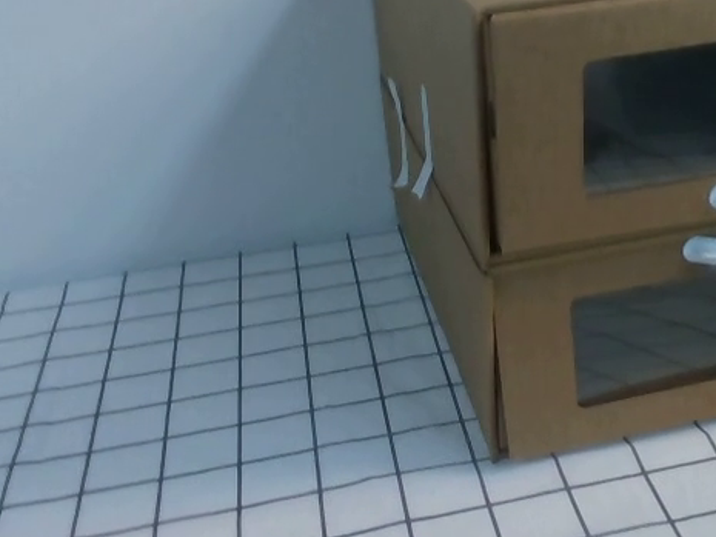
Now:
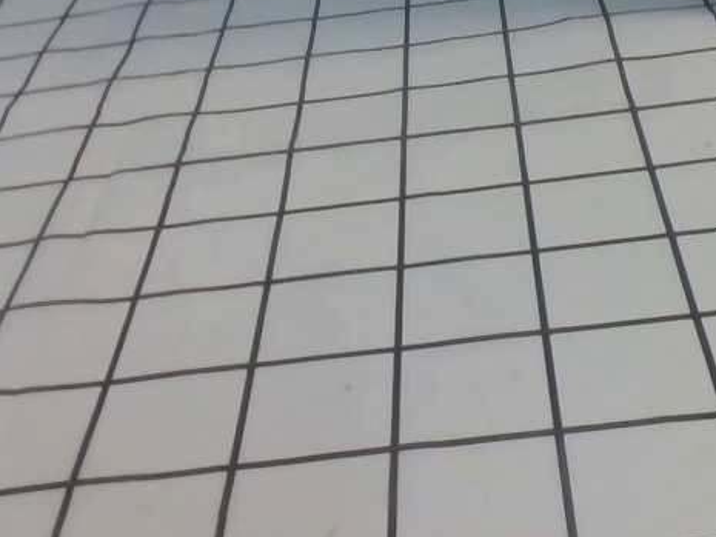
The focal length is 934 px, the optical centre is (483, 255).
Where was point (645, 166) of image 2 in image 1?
out of view
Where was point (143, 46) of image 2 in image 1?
[11, 516]
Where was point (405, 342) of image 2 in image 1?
out of view
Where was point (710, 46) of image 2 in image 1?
[476, 505]
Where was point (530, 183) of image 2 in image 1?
out of view
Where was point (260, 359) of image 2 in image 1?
out of view
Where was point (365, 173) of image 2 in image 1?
out of view
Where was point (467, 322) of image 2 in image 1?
out of view
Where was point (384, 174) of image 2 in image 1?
out of view
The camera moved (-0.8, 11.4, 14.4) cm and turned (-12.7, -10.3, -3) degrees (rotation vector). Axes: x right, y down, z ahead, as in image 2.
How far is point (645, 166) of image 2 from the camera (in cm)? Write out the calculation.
Match in image 1: out of view, so can't triangulate
Depth ≈ 34.6 cm
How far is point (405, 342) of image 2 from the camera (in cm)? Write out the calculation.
Match in image 1: out of view, so can't triangulate
Depth ≈ 29.5 cm
